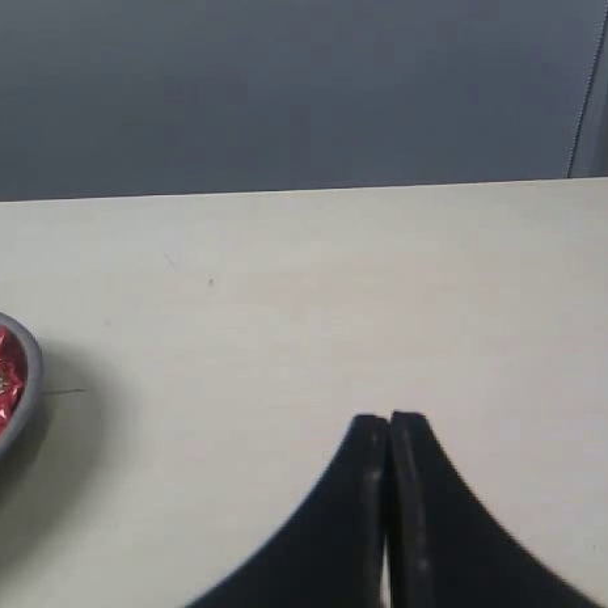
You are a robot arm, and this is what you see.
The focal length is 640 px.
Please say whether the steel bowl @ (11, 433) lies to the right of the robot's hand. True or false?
False
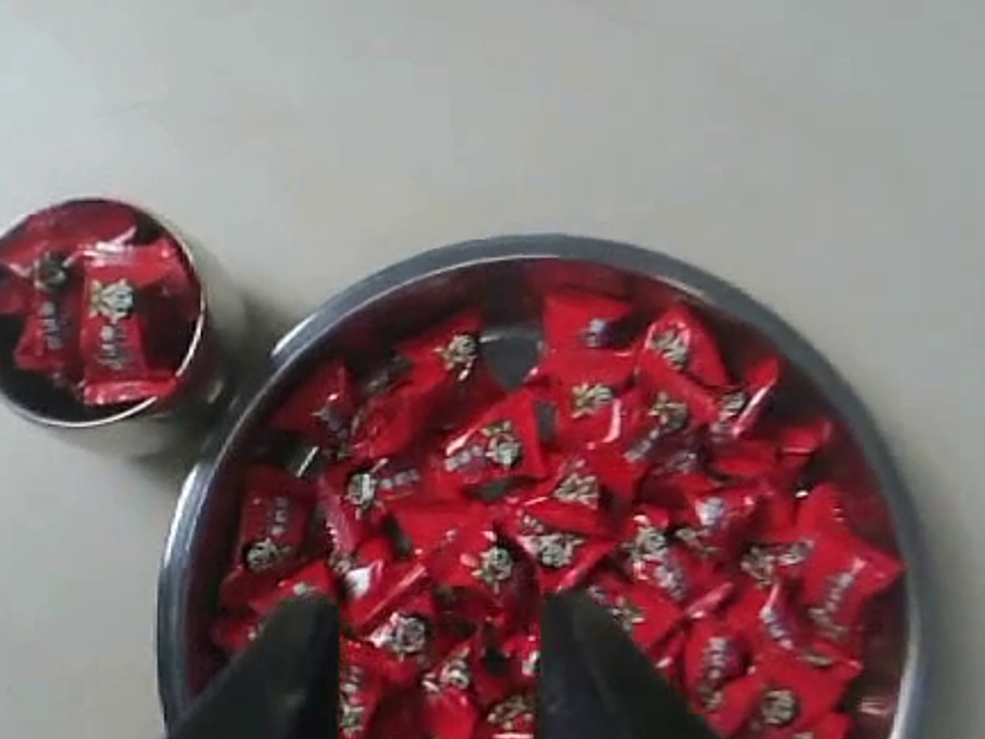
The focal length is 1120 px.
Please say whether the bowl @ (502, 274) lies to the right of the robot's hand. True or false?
True
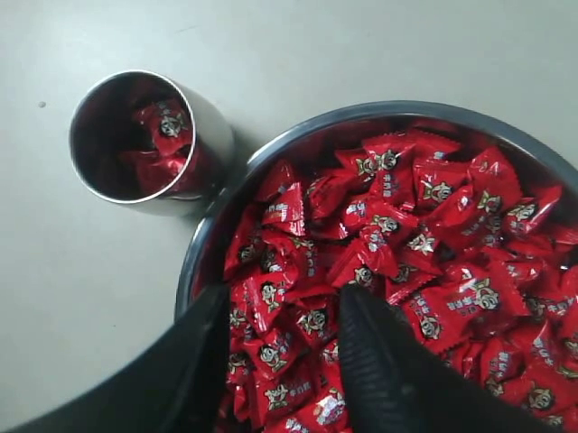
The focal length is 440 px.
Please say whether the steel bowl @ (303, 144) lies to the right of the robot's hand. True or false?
True
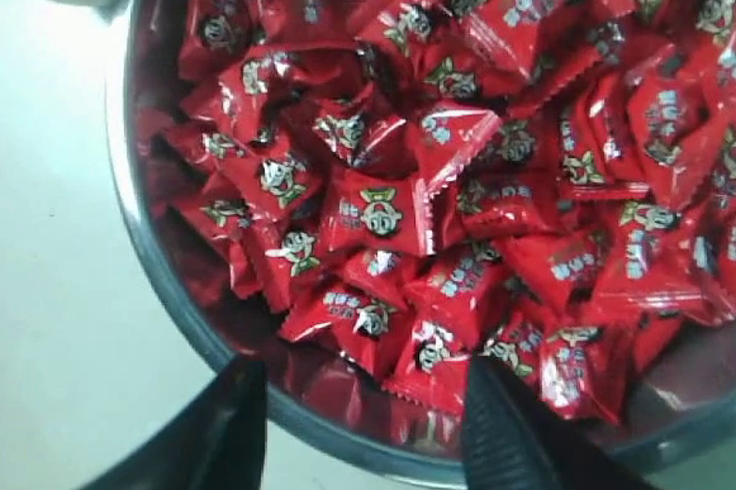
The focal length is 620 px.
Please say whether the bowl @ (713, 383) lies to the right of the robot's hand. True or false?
True
